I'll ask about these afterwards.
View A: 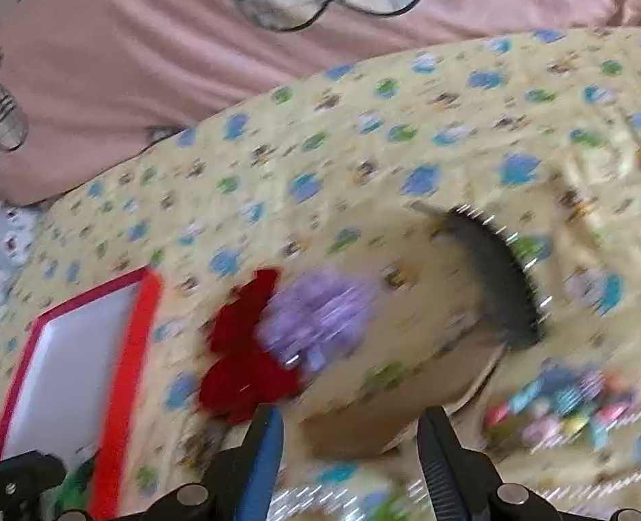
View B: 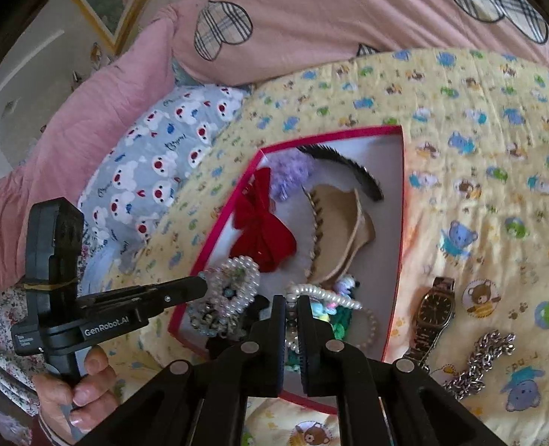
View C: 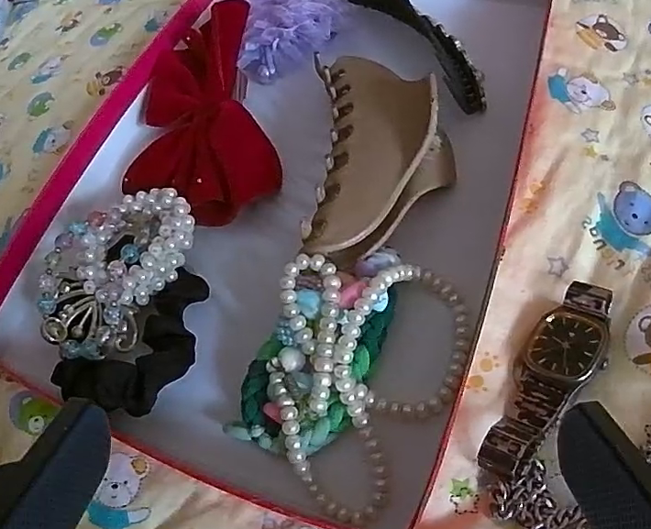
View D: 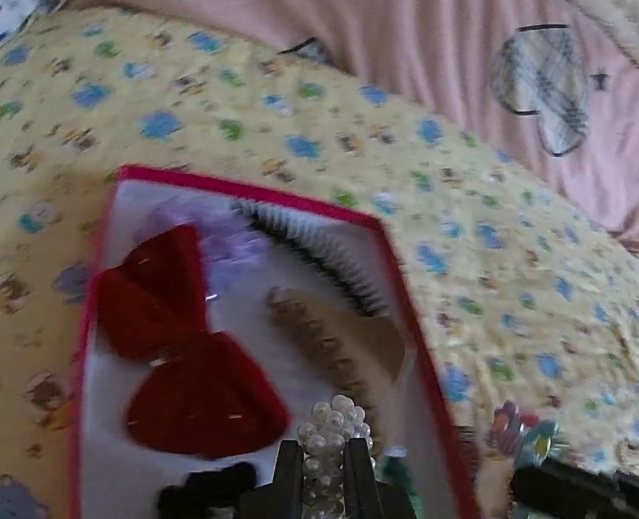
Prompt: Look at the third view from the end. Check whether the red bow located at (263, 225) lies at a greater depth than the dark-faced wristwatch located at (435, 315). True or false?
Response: True

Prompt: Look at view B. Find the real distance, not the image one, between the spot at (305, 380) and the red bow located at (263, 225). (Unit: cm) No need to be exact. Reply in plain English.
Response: Straight-line distance, the spot at (305, 380) to the red bow located at (263, 225): 18 cm.

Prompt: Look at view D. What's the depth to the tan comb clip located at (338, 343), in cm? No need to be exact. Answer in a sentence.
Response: The camera sees the tan comb clip located at (338, 343) at a depth of 25 cm.

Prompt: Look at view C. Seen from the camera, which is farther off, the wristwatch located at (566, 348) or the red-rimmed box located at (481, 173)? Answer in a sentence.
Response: Of the wristwatch located at (566, 348) and the red-rimmed box located at (481, 173), the one sitting further away is the red-rimmed box.

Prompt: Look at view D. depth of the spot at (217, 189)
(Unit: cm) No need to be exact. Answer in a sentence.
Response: The spot at (217, 189) has a depth from the camera of 31 cm.

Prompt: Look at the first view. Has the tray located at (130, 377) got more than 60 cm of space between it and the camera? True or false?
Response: False

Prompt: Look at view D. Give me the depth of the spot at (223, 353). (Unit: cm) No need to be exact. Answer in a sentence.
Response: The z-distance from the camera to the spot at (223, 353) is 23 cm.

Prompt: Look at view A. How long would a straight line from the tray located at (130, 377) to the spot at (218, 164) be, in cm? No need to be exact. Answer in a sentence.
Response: Taking depth into account, the tray located at (130, 377) and the spot at (218, 164) are 25 cm apart.

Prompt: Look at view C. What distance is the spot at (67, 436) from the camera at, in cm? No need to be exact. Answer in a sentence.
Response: The camera sees the spot at (67, 436) at a depth of 9 cm.

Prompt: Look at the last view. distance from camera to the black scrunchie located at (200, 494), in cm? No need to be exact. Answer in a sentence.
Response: The black scrunchie located at (200, 494) has a depth from the camera of 16 cm.

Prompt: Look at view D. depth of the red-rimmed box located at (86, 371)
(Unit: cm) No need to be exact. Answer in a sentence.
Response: Along the camera's viewing axis, the red-rimmed box located at (86, 371) is 19 cm out.

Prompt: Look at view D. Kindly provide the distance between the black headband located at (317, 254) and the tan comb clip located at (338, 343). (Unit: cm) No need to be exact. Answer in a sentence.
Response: The actual distance between the black headband located at (317, 254) and the tan comb clip located at (338, 343) is close to 9 cm.

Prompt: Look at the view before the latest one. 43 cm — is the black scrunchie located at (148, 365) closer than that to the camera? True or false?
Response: True

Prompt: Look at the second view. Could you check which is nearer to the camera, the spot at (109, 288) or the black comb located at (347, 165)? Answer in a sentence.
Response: Depth-wise, of the spot at (109, 288) and the black comb located at (347, 165), the nearer is the black comb located at (347, 165).

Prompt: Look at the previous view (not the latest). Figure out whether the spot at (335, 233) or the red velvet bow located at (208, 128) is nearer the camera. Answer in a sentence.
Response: Between the red velvet bow located at (208, 128) and the spot at (335, 233), the one more in the foreground is the spot at (335, 233).

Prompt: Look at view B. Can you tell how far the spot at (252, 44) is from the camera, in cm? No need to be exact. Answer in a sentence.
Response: The distance from the camera to the spot at (252, 44) comes out to 41 cm.

